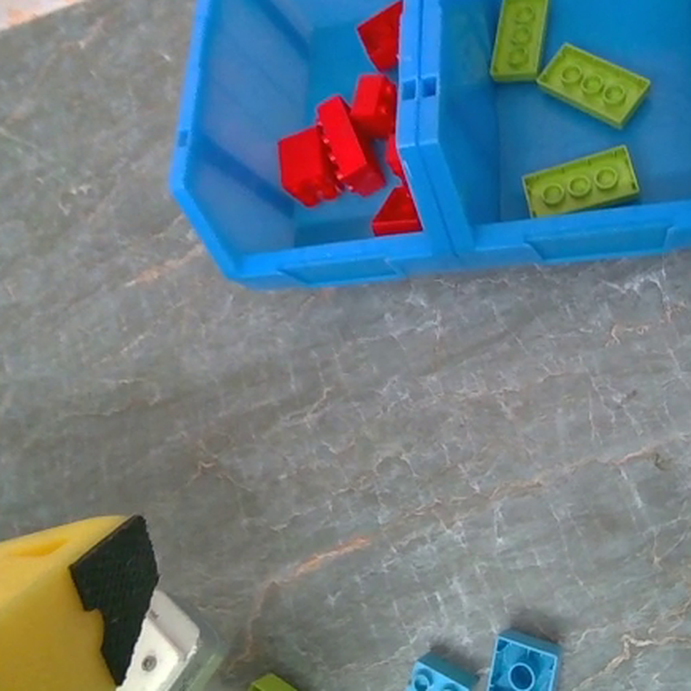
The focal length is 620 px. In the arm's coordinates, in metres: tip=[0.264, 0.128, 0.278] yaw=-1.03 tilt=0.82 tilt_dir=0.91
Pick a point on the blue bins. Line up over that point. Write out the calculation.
Blue bins: pixel (323, 264)
Where the gripper would land: (620, 513)
Error right in the image: about -0.154 m
Error up in the image: about 0.142 m
Image right, in the arm's axes = (cos(yaw), sin(yaw)) = (cos(-1.03), sin(-1.03)) = (0.515, -0.857)
Image up, in the arm's axes = (-sin(yaw), cos(yaw)) = (0.857, 0.515)
Move = error right * image right + error up * image up = -0.154 * (0.515, -0.857) + 0.142 * (0.857, 0.515) = (0.042, 0.205) m
Target = tip + move = (0.264, 0.128) + (0.042, 0.205) = (0.306, 0.333) m
Length of the move = sqrt(0.042^2 + 0.205^2) = 0.209 m
Already lined up (within 0.02 m)? 0.209 >= 0.02, so no
